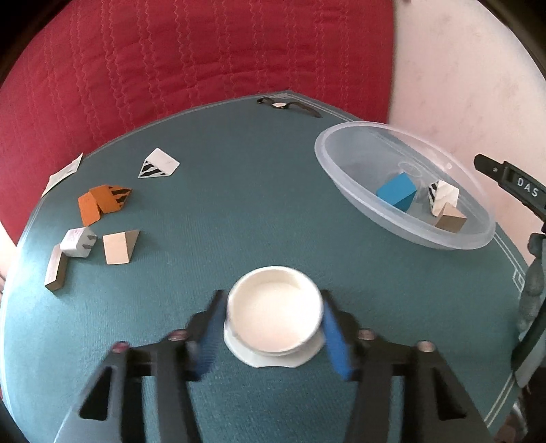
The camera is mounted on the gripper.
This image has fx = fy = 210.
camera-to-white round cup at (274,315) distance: 105 millimetres
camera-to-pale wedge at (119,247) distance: 147 millimetres
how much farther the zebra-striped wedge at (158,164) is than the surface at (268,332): 122 millimetres
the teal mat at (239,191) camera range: 200 millimetres
